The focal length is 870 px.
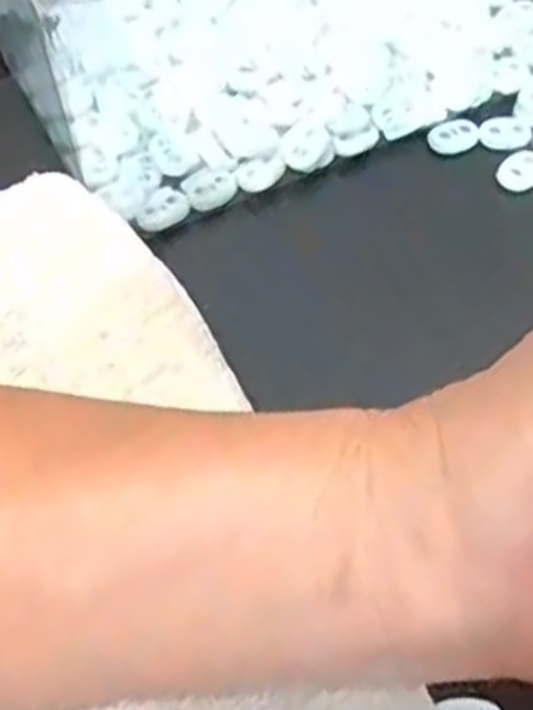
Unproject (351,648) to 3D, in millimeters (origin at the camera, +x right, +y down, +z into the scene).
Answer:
(17, 60, 197)

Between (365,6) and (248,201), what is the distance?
12.7 centimetres

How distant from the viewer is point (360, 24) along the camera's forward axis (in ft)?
1.295

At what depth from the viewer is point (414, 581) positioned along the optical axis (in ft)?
0.622

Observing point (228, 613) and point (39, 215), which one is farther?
point (39, 215)

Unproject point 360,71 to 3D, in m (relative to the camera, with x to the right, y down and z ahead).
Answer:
(0.042, -0.126, 0.378)

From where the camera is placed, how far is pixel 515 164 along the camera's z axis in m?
0.374

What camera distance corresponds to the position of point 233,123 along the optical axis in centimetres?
36.4

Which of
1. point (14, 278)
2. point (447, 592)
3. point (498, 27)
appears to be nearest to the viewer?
point (447, 592)

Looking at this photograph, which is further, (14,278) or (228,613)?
(14,278)

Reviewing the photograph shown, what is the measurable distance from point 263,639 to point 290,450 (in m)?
0.040

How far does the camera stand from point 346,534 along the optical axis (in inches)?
7.61

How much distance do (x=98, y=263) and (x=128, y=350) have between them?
0.032 metres

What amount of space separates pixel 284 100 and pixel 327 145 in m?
0.030

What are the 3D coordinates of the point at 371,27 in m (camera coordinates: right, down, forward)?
(0.050, -0.152, 0.395)

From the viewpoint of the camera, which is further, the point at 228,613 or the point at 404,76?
the point at 404,76

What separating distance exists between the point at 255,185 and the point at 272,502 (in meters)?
0.187

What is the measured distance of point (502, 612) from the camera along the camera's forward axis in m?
0.189

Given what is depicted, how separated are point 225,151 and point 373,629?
219 mm

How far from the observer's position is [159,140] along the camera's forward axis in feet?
1.156

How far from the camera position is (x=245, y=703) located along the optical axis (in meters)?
0.241

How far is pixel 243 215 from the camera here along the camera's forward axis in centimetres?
35.2

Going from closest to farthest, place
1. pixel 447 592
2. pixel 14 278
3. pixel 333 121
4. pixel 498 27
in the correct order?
pixel 447 592 < pixel 14 278 < pixel 333 121 < pixel 498 27
